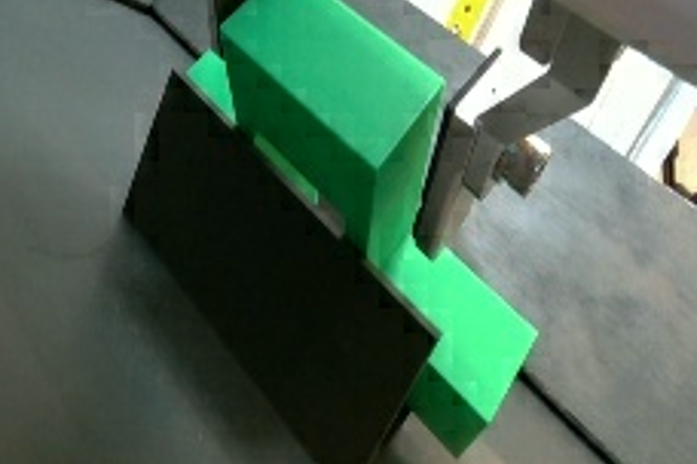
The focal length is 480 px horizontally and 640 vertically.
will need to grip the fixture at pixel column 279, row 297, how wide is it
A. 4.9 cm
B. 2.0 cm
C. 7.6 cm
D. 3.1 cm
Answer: A
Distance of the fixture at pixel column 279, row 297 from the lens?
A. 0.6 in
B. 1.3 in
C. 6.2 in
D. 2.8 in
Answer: C
